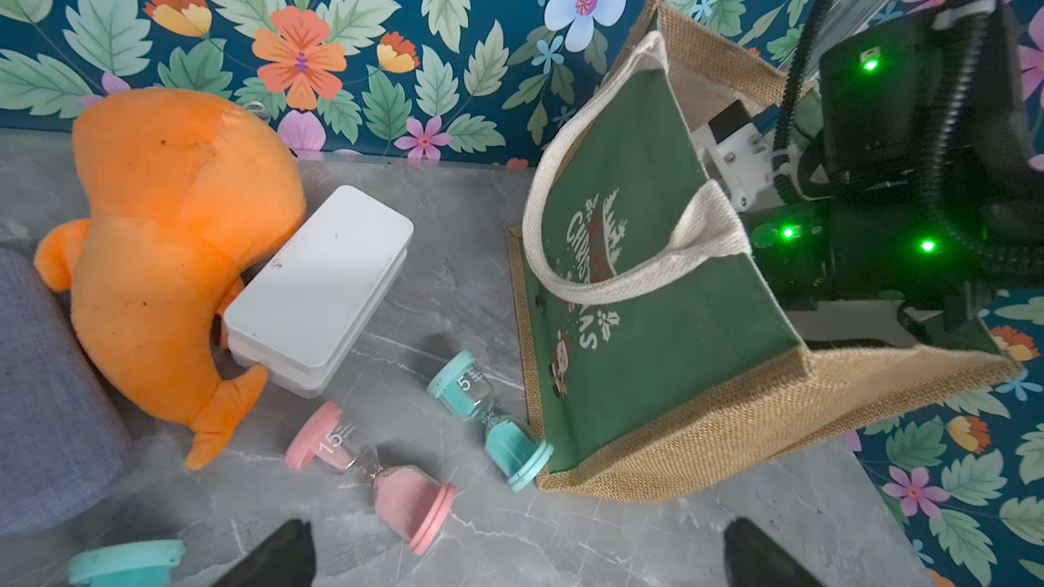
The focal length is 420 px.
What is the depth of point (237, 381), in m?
0.26
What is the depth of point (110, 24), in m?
0.29
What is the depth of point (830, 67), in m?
0.20
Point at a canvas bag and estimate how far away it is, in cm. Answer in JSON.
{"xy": [676, 381], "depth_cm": 22.6}
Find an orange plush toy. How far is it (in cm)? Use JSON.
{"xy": [189, 176], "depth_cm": 24.8}
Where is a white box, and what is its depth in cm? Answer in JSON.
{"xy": [297, 316], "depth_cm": 26.9}
